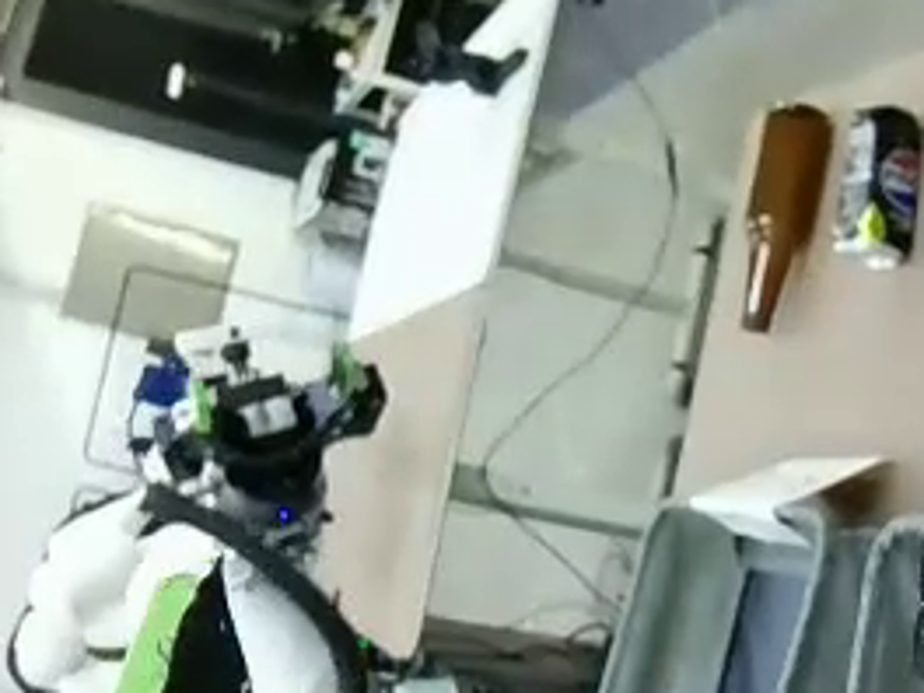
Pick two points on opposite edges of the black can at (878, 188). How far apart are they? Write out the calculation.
Actual size ≈ 11.7 cm
Opposite edges: (871, 267), (887, 107)
Apparent size = √((887 - 871)² + (267 - 107)²) = 161 px
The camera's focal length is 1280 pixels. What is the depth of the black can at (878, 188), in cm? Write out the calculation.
Distance = focal length · actual size / apparent size = 1280 · 11.7 / 161 = 93.0 cm
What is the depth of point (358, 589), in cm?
224.5
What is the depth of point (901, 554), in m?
0.68
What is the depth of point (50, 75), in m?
5.31
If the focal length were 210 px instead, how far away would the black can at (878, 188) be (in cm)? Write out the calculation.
Distance = focal length · actual size / apparent size = 210 · 11.7 / 161 = 15.3 cm
